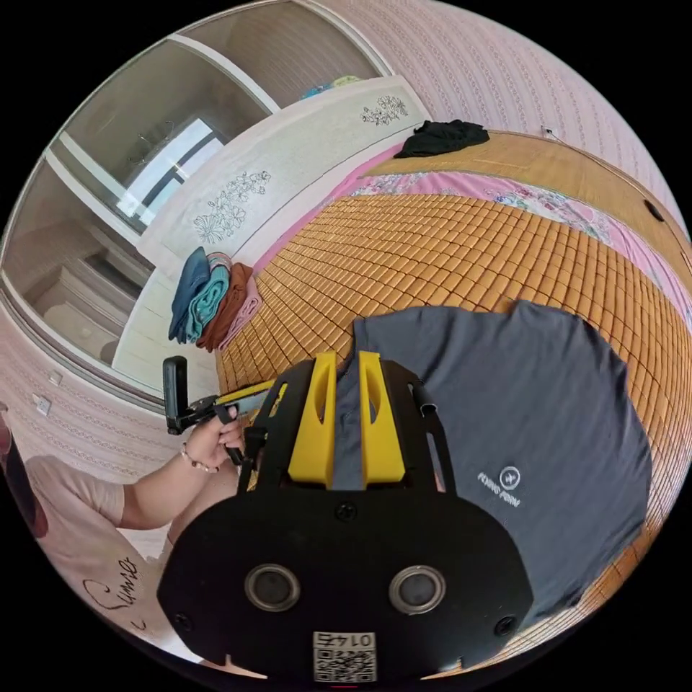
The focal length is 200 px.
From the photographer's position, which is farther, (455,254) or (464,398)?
(455,254)

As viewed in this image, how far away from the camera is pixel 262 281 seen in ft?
2.27

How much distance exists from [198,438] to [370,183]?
1.00 m

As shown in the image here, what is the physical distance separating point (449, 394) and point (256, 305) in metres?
0.58

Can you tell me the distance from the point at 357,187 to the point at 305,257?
1.538 feet

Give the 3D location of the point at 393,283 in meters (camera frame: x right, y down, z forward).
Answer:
(0.087, -0.131, 0.359)

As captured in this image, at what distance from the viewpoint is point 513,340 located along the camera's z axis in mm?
215

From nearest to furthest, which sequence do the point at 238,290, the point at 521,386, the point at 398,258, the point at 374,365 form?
the point at 374,365, the point at 521,386, the point at 398,258, the point at 238,290

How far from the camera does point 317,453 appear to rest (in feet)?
0.21

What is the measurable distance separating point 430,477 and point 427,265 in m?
0.37

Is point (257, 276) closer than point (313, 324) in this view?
No

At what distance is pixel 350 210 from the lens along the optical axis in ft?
2.00

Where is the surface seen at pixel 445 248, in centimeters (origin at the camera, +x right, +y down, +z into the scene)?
(19.2, -20.8, 33.9)

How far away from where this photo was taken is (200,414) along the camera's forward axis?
223mm

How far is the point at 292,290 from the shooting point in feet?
1.77

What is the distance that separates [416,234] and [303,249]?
0.40 m

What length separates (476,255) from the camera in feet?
0.97

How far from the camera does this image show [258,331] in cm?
53.4

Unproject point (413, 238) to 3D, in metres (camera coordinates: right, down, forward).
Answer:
(0.144, -0.252, 0.388)

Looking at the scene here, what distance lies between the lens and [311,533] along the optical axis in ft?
0.13

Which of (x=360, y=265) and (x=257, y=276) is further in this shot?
(x=257, y=276)

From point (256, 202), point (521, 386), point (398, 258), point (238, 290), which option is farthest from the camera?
point (256, 202)

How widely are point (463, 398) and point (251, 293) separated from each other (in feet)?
2.03
